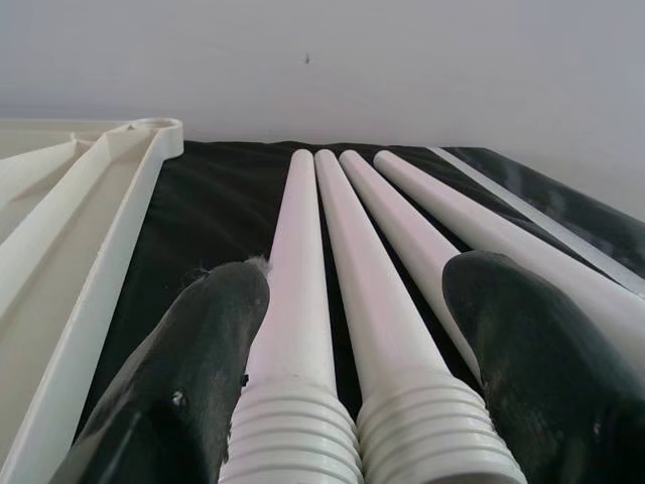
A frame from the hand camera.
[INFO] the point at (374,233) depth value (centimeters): 29.4
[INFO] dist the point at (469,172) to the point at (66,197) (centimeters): 44.8
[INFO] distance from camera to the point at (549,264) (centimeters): 25.2
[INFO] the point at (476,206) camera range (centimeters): 34.3
